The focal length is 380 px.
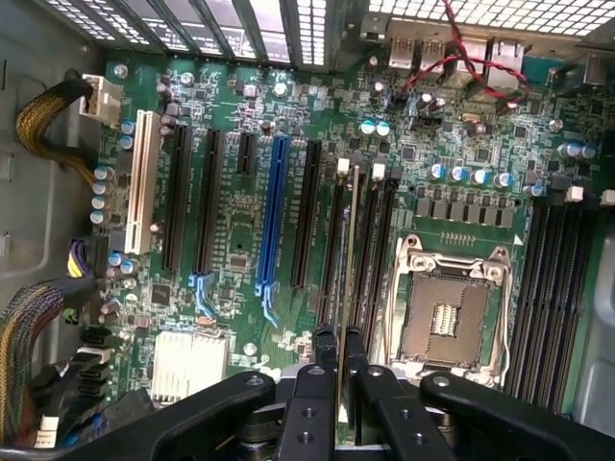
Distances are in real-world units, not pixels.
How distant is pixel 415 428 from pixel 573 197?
0.198 metres

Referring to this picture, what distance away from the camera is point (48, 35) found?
0.195 meters

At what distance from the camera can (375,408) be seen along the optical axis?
0.297 ft

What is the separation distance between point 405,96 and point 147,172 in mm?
157

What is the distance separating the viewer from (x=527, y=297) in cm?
23.5

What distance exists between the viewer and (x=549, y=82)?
0.745 ft

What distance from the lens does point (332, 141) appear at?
235 mm

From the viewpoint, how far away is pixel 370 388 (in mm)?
102

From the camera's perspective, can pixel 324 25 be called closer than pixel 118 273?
Yes

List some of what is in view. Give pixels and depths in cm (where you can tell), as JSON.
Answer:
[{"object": "motherboard", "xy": [231, 249], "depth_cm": 24.1}, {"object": "ram", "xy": [350, 249]}, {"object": "processor socket", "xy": [447, 311], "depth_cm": 23.9}]

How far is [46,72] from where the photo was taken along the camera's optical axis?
19.8 centimetres

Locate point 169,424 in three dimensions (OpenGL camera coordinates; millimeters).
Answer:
(-30, -41, -82)

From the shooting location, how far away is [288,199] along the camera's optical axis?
23.8 centimetres

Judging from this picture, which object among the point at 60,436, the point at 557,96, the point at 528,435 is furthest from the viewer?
the point at 557,96

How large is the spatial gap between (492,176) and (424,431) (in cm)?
19.7

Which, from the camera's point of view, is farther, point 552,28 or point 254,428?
point 552,28

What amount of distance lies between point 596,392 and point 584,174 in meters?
0.134

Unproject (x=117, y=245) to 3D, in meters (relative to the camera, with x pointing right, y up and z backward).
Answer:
(-0.119, -0.007, -0.236)
